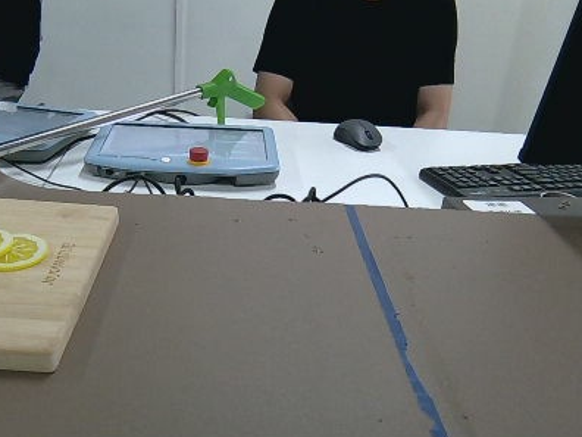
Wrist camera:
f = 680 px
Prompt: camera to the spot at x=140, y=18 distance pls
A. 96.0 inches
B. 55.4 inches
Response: A

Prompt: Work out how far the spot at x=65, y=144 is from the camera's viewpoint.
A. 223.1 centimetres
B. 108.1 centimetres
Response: B

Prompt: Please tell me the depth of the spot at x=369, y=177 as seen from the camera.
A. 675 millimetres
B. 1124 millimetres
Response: B

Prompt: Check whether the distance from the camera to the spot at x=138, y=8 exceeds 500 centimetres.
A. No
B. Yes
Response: A

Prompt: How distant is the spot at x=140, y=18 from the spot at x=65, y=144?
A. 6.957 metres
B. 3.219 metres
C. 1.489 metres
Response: C

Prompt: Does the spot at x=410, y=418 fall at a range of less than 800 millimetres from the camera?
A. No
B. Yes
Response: B

